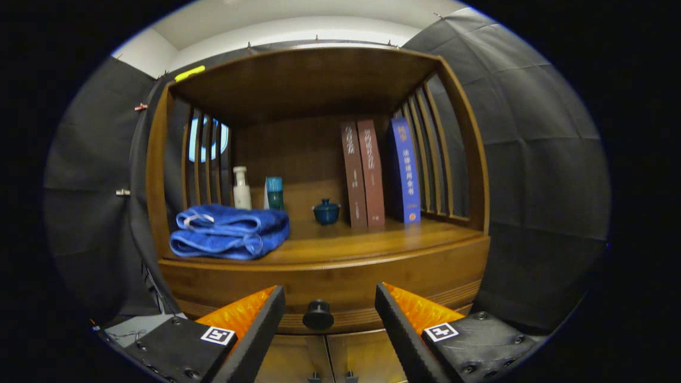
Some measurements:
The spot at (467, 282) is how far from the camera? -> 22.3cm from the camera.
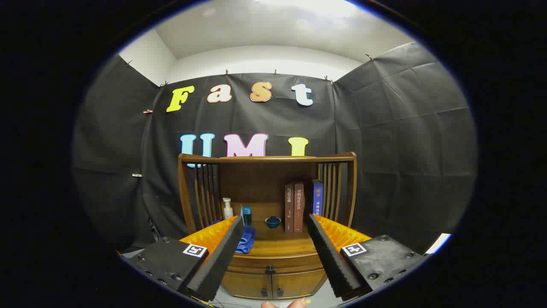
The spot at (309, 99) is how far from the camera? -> 109.9cm from the camera.
